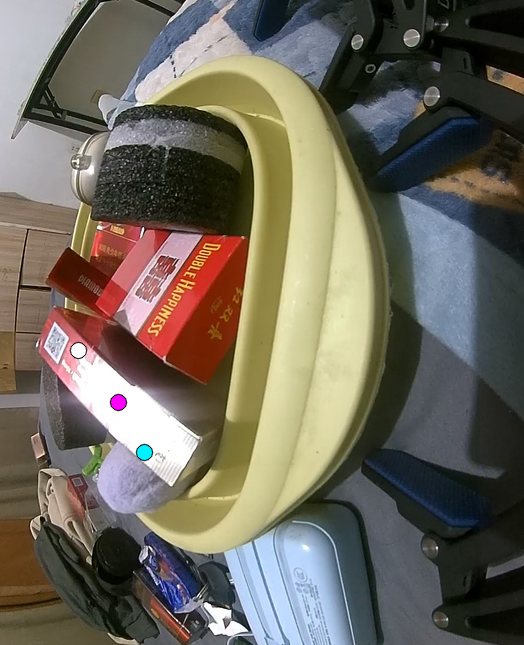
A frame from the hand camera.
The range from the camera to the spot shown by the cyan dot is 8.6 cm.
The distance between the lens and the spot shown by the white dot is 9.4 cm.
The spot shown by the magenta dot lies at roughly 8.9 cm from the camera.
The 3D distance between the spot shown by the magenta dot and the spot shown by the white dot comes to 2.5 cm.
